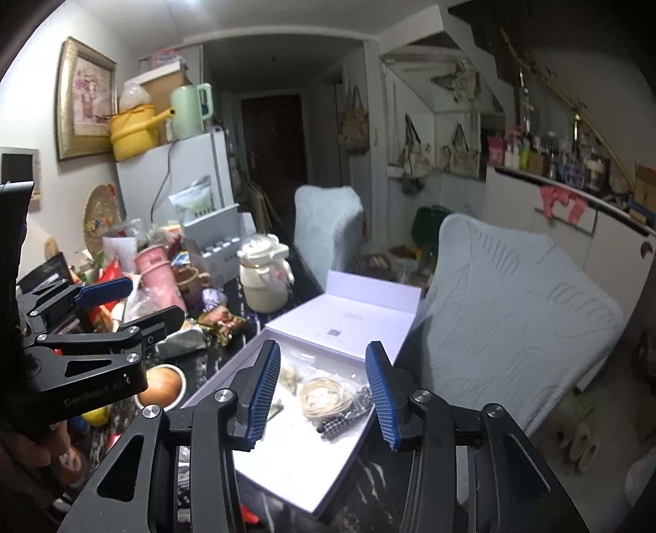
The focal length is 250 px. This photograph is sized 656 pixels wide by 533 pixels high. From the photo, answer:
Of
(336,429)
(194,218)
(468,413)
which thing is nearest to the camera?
(468,413)

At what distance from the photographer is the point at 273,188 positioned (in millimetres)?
3655

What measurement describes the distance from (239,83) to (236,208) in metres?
2.92

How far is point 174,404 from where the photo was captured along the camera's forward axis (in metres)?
0.29

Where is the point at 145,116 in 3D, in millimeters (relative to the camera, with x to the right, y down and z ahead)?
(-715, -658, 662)

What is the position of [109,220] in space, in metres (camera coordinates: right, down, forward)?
(-0.696, -0.192, 0.585)

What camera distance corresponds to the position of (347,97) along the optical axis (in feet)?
6.28

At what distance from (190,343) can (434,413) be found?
473mm

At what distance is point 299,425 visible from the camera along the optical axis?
1.020ft

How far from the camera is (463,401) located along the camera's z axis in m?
0.41

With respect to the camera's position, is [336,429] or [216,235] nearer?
[336,429]

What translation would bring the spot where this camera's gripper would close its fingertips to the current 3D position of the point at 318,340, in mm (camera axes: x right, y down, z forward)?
(-9, 57, 256)

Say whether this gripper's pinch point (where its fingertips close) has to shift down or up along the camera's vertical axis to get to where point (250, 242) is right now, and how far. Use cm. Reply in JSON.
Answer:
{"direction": "up", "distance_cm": 11.3}

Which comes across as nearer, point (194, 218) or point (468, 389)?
point (468, 389)

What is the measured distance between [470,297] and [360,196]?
1.98 metres

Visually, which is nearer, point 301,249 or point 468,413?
point 468,413

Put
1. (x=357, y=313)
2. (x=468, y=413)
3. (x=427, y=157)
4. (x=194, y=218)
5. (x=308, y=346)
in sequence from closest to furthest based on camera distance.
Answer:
(x=468, y=413) < (x=308, y=346) < (x=357, y=313) < (x=194, y=218) < (x=427, y=157)

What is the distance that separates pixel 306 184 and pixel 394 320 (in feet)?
12.00

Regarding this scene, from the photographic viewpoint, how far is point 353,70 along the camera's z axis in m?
1.66

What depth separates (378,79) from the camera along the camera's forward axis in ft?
4.70

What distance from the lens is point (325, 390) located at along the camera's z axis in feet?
1.10

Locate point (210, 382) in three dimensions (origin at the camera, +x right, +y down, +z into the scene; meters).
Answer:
(-0.164, 0.150, 0.321)

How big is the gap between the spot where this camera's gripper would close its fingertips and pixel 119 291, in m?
0.18

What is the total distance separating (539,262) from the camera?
1.121 feet

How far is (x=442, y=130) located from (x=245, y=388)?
242.1 cm

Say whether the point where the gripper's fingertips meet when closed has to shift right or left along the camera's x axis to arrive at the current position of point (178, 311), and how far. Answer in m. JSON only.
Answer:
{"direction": "left", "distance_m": 0.100}

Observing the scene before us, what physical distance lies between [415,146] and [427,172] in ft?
0.87
